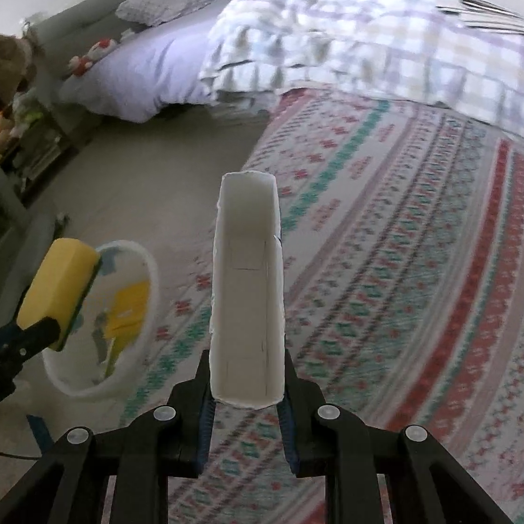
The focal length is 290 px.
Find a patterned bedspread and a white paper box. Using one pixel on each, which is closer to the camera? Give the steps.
Patterned bedspread: at (455, 275), depth ≈ 18.1 cm
White paper box: at (248, 324), depth ≈ 8.8 cm
Compare the depths: 8.8 < 18.1
Closer: white paper box
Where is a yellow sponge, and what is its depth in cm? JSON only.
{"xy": [68, 270], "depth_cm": 19.6}
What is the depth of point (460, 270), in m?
0.181
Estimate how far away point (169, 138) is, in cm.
99.5
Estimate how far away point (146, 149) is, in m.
1.012
